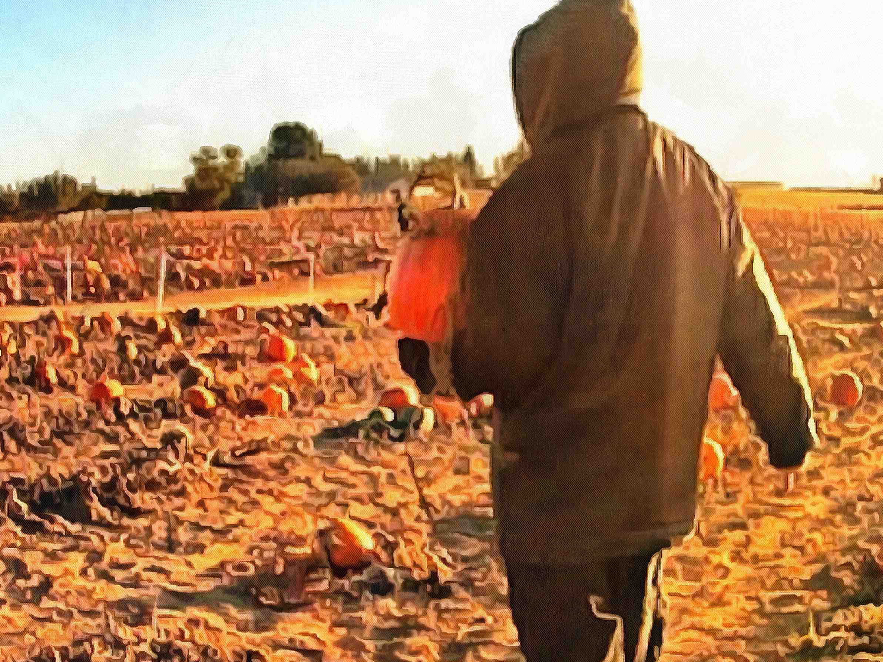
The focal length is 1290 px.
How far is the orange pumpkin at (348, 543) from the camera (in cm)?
362.9
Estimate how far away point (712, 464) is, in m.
3.861
